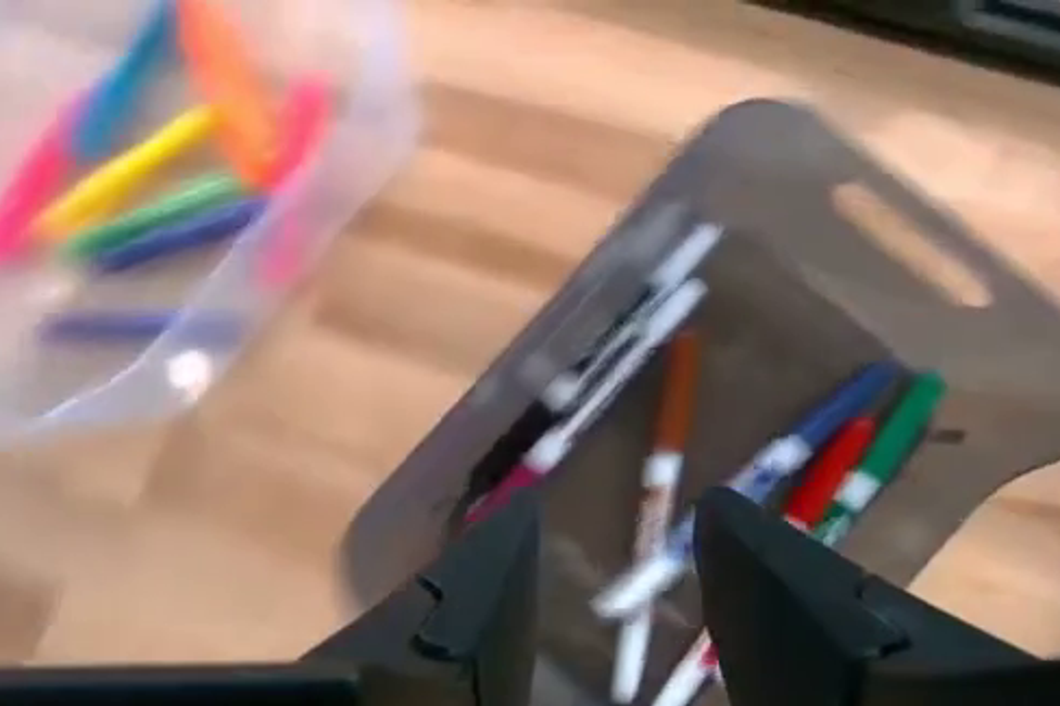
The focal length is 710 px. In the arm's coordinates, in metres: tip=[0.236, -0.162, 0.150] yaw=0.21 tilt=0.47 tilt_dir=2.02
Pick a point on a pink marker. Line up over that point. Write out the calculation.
Pink marker: at (40, 174)
Spot straight below the gripper: (632, 479)
Offset right in the image ≈ -0.243 m
Offset up in the image ≈ 0.122 m
Image right, in the arm's axes = (cos(yaw), sin(yaw)) = (cos(0.21), sin(0.21)) = (0.978, 0.208)
Image up, in the arm's axes = (-sin(yaw), cos(yaw)) = (-0.208, 0.978)
Move = offset right * image right + offset up * image up = -0.243 * (0.978, 0.208) + 0.122 * (-0.208, 0.978) = (-0.263, 0.069) m
New position = tip + move = (0.236, -0.162) + (-0.263, 0.069) = (-0.027, -0.093) m
Length of the move = sqrt((-0.263)^2 + 0.069^2) = 0.272 m
Already lined up (within 0.02 m)? 0.272 >= 0.02, so no
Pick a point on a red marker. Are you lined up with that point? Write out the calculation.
Red marker: at (813, 496)
Spot straight below the gripper: (632, 479)
Offset right in the image ≈ 0.065 m
Offset up in the image ≈ -0.005 m
Image right, in the arm's axes = (cos(yaw), sin(yaw)) = (cos(0.21), sin(0.21)) = (0.978, 0.208)
Image up, in the arm's axes = (-sin(yaw), cos(yaw)) = (-0.208, 0.978)
Move = offset right * image right + offset up * image up = 0.065 * (0.978, 0.208) + (-0.005) * (-0.208, 0.978) = (0.065, 0.009) m
New position = tip + move = (0.236, -0.162) + (0.065, 0.009) = (0.301, -0.153) m
Length of the move = sqrt(0.065^2 + 0.009^2) = 0.066 m
Lined up (within 0.02 m)? 0.066 >= 0.02, so no
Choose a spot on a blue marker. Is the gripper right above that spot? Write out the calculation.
Blue marker: at (785, 455)
Spot straight below the gripper: (632, 479)
Offset right in the image ≈ 0.055 m
Offset up in the image ≈ 0.010 m
Image right, in the arm's axes = (cos(yaw), sin(yaw)) = (cos(0.21), sin(0.21)) = (0.978, 0.208)
Image up, in the arm's axes = (-sin(yaw), cos(yaw)) = (-0.208, 0.978)
Move = offset right * image right + offset up * image up = 0.055 * (0.978, 0.208) + 0.010 * (-0.208, 0.978) = (0.052, 0.021) m
New position = tip + move = (0.236, -0.162) + (0.052, 0.021) = (0.288, -0.141) m
Length of the move = sqrt(0.052^2 + 0.021^2) = 0.056 m
Lined up (within 0.02 m)? 0.056 >= 0.02, so no
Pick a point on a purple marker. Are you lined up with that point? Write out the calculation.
Purple marker: at (213, 224)
Spot straight below the gripper: (632, 479)
Offset right in the image ≈ -0.166 m
Offset up in the image ≈ 0.100 m
Image right, in the arm's axes = (cos(yaw), sin(yaw)) = (cos(0.21), sin(0.21)) = (0.978, 0.208)
Image up, in the arm's axes = (-sin(yaw), cos(yaw)) = (-0.208, 0.978)
Move = offset right * image right + offset up * image up = -0.166 * (0.978, 0.208) + 0.100 * (-0.208, 0.978) = (-0.183, 0.063) m
New position = tip + move = (0.236, -0.162) + (-0.183, 0.063) = (0.053, -0.099) m
Length of the move = sqrt((-0.183)^2 + 0.063^2) = 0.194 m
Lined up (within 0.02 m)? 0.194 >= 0.02, so no
